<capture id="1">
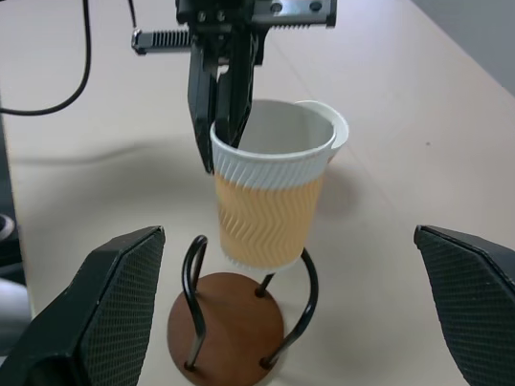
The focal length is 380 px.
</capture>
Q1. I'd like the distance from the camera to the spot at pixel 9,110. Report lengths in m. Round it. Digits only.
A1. 0.42

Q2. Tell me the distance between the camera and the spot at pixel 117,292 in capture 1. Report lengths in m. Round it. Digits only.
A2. 0.07

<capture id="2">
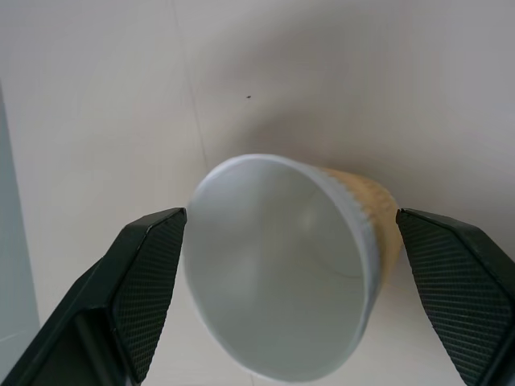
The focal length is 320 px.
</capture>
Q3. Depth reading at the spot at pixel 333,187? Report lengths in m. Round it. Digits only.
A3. 0.10

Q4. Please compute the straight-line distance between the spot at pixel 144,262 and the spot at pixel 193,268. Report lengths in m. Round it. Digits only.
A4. 0.04

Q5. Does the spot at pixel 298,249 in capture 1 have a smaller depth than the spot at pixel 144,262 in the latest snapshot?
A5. No

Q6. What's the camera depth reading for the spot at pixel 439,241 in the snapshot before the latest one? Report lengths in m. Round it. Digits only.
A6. 0.09

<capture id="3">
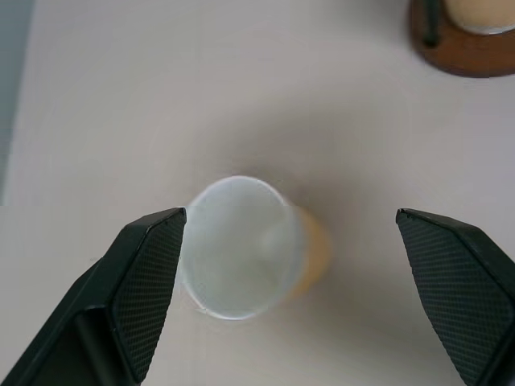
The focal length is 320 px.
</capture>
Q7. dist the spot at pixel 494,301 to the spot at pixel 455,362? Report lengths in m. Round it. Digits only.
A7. 0.02

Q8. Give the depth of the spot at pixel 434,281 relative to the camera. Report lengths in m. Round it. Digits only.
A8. 0.08

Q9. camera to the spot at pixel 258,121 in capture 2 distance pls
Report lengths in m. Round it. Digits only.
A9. 0.20

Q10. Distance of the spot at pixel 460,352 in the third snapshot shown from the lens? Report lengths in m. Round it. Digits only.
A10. 0.07

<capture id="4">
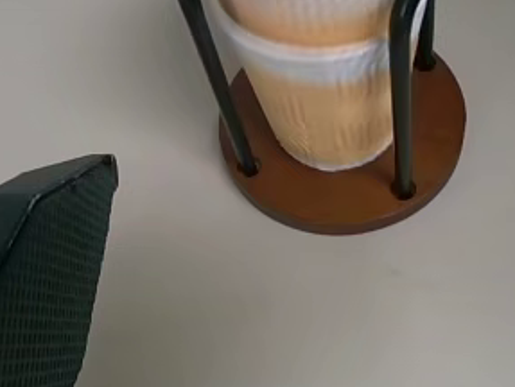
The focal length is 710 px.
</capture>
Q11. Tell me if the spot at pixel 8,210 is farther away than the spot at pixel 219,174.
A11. No

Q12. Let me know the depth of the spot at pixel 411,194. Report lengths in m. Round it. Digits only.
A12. 0.28

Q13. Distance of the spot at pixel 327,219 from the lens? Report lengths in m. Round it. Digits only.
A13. 0.28

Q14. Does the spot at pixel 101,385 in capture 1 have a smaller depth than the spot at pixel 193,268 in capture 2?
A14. Yes

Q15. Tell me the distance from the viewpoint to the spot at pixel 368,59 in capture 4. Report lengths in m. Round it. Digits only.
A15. 0.21

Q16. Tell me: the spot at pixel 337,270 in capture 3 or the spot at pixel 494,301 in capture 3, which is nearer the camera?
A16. spot at pixel 494,301 in capture 3

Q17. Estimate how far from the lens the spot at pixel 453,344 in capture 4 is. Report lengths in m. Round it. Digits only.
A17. 0.26

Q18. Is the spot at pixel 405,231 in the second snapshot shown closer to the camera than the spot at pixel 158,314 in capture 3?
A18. No

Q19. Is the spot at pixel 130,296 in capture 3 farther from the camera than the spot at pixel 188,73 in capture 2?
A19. No

